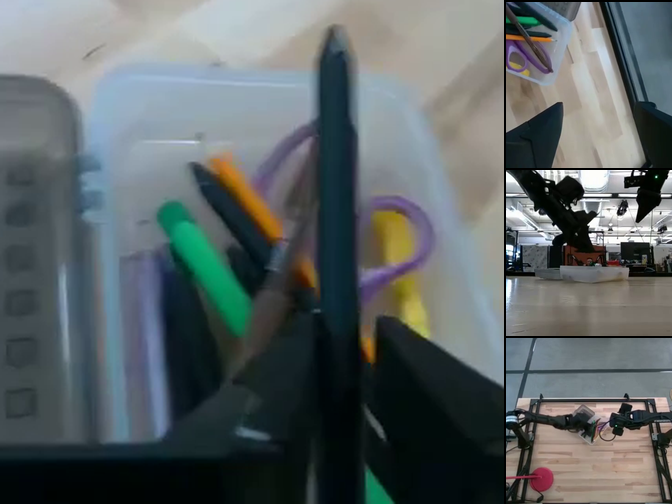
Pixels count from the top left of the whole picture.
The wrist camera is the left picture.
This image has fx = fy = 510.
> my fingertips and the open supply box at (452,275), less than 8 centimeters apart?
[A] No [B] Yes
A
